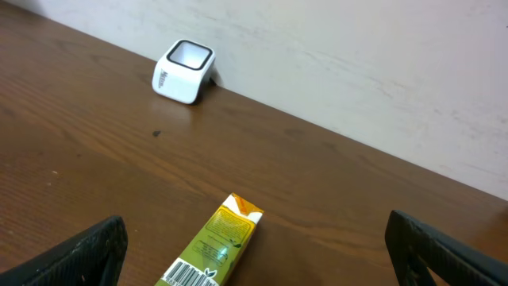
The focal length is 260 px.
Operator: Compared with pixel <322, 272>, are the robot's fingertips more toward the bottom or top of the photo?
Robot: top
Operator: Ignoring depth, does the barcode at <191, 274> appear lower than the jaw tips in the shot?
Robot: yep
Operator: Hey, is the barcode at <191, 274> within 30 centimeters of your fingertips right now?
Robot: yep
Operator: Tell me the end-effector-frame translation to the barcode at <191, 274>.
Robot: 4.3 centimeters to the left, 9.1 centimeters down and 5.5 centimeters forward
